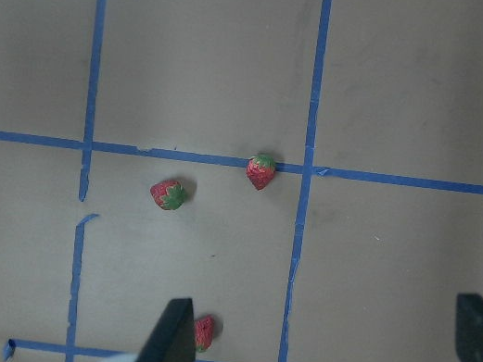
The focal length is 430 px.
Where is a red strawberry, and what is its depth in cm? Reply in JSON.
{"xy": [260, 170], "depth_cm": 44.8}
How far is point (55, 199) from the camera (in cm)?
47.9
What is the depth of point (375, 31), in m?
0.46
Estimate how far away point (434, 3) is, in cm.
46.0
